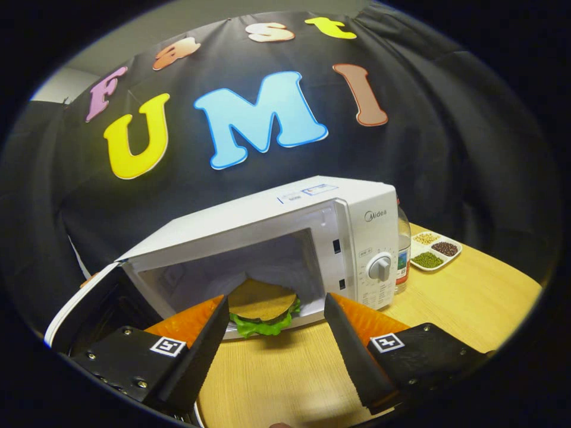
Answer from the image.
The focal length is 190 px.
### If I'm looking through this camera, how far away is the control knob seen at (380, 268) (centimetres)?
22 cm

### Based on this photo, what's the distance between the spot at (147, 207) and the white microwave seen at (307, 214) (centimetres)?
59 cm

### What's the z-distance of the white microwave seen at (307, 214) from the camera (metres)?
0.20 m

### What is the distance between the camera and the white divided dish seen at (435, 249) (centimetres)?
36 cm

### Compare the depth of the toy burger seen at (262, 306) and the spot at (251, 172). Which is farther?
the spot at (251, 172)

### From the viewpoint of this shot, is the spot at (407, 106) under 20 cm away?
nope

